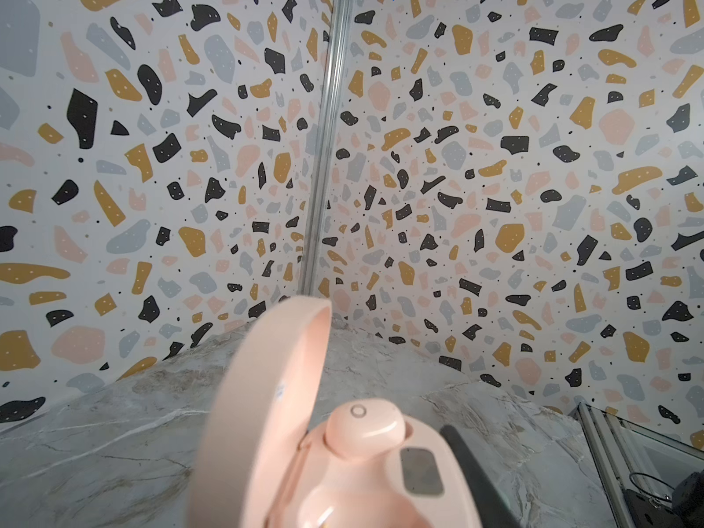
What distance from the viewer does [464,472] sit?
0.078 m

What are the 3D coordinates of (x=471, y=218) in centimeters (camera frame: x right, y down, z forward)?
(27.9, -9.9, 67.3)

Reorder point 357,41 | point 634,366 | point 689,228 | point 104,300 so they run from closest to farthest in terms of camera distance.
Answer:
point 104,300 → point 689,228 → point 634,366 → point 357,41

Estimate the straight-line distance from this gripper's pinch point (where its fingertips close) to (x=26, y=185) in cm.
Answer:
47.1

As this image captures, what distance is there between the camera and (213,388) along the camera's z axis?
483 millimetres

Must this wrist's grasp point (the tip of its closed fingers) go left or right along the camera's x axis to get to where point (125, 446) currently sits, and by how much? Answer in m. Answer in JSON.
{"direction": "left", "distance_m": 0.281}

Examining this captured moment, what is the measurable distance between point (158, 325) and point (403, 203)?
1.841 feet

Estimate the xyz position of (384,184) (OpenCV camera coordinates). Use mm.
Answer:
(86, -186, 752)

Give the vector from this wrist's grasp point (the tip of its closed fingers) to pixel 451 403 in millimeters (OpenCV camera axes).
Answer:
(183, 193, 447)

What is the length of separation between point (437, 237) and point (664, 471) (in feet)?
1.904

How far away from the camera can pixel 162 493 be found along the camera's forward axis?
327mm

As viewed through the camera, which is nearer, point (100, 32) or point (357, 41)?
point (100, 32)

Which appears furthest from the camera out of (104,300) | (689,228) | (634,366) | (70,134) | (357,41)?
(357,41)

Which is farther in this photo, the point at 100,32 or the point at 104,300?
the point at 104,300

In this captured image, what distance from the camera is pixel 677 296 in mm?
515

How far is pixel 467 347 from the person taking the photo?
2.318 ft

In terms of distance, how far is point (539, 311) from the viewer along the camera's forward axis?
0.627m

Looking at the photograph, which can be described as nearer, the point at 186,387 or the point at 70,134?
the point at 70,134

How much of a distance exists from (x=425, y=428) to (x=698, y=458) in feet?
2.736

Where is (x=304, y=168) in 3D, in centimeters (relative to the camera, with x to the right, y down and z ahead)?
(-11.5, -21.9, 75.5)

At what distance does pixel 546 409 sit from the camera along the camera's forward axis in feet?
1.854

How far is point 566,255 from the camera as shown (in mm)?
594

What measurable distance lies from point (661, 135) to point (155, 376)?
95.8 centimetres

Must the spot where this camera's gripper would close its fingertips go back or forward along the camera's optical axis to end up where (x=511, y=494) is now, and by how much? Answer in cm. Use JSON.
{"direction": "back", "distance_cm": 3.0}

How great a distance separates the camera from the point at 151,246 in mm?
491

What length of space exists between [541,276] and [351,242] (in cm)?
47.0

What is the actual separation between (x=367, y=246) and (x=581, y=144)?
507 mm
